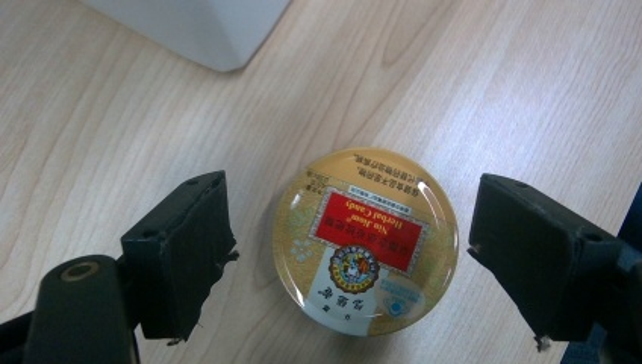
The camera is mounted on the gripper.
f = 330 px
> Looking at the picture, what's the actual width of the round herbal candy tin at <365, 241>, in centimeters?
6.7 cm.
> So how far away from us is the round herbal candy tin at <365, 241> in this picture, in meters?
0.121 m.
